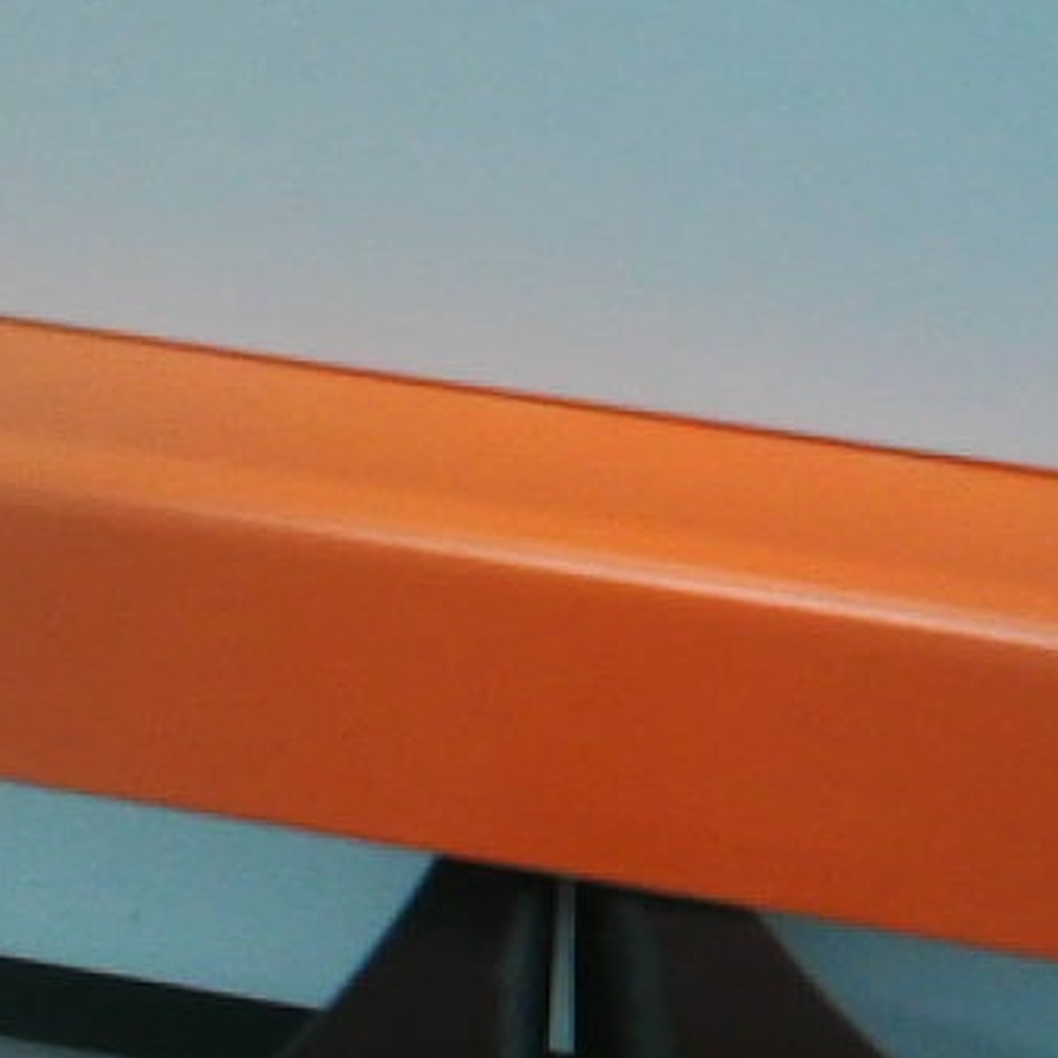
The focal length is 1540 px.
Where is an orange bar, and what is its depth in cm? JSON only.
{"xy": [510, 613], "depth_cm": 9.2}
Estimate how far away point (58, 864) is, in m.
0.136
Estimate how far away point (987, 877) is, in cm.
9.4
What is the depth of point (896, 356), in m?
0.099
